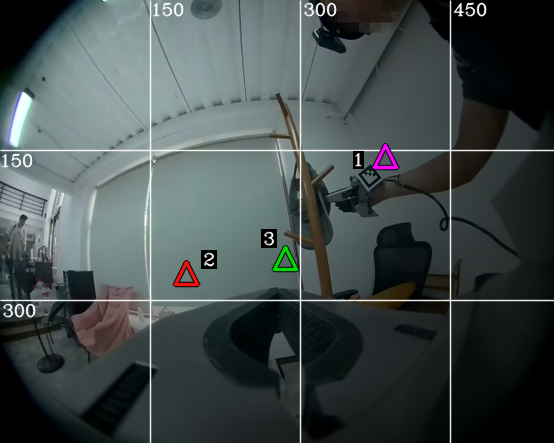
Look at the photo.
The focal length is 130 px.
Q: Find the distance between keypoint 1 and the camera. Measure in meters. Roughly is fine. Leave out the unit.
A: 1.2
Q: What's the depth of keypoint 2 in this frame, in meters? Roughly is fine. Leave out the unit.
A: 1.2
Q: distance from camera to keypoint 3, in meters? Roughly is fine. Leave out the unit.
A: 1.4
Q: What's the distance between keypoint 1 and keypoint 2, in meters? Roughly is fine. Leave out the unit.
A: 2.6
